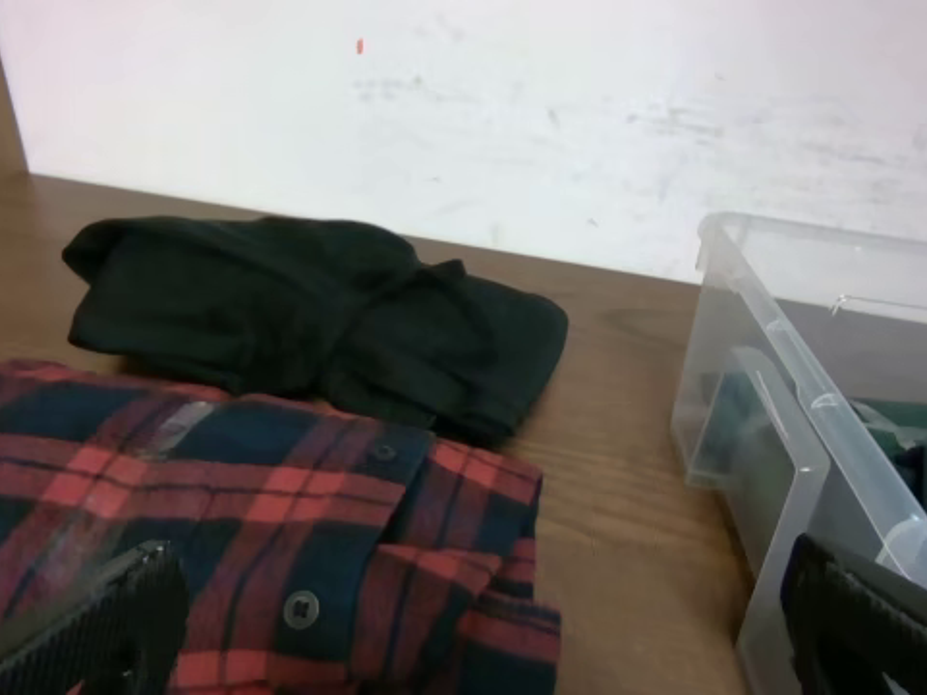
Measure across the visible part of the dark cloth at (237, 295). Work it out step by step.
Real span ≈ 32.0 cm
Edge pixels: (64, 260), (554, 361)
Span in the image = √((554 - 64)² + (361 - 260)²) = 500 px
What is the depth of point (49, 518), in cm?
21.7
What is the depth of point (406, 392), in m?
0.33
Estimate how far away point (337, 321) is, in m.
0.34
